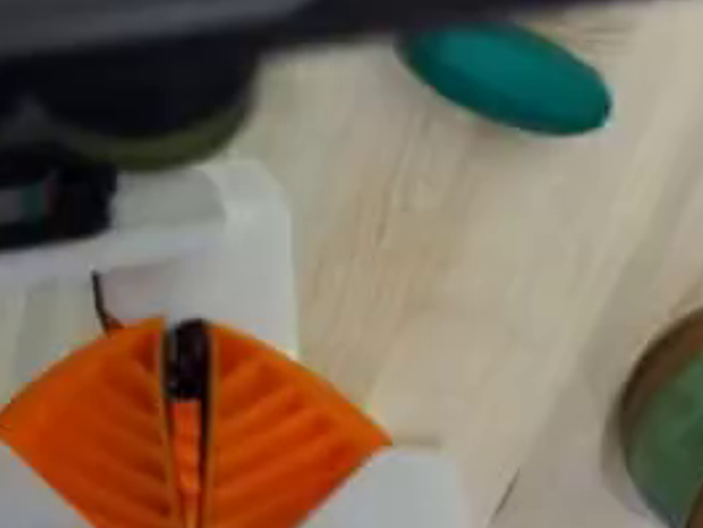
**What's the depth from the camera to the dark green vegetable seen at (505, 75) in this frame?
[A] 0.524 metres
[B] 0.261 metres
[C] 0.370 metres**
C

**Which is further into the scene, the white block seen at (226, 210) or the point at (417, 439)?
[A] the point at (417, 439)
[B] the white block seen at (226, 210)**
A

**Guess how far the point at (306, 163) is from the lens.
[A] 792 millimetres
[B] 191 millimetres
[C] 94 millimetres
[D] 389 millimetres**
D

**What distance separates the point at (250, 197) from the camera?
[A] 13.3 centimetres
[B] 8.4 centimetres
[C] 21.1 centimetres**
C

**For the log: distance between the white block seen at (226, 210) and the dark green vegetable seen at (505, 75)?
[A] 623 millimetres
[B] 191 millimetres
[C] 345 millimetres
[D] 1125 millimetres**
B

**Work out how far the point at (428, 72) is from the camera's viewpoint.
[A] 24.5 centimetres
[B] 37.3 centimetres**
B

